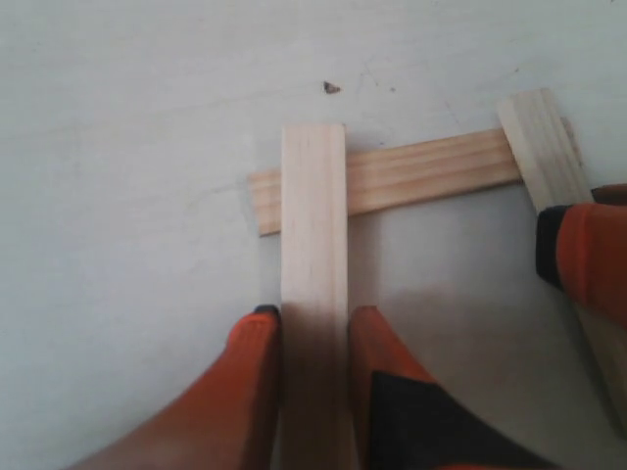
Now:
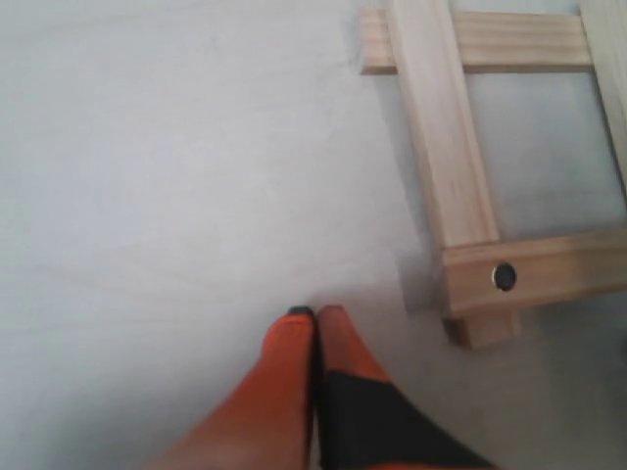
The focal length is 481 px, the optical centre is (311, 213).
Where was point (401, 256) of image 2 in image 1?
hidden
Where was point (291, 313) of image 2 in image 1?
on the gripper
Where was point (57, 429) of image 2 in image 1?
out of view
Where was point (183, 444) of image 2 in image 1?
on the gripper
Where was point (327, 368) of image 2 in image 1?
on the gripper
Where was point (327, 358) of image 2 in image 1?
on the gripper
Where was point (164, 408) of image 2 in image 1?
out of view
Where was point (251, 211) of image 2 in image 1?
[79, 348]
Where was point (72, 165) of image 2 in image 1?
out of view
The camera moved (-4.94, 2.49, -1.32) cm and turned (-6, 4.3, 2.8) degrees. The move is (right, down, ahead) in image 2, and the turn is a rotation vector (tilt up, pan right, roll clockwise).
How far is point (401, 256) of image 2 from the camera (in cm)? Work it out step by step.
In image 1: hidden, so can't triangulate
Estimated depth ~ 14.5 cm
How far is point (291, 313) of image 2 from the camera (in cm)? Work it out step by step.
In image 1: it moves with the camera, so can't triangulate
Estimated depth ~ 11.0 cm
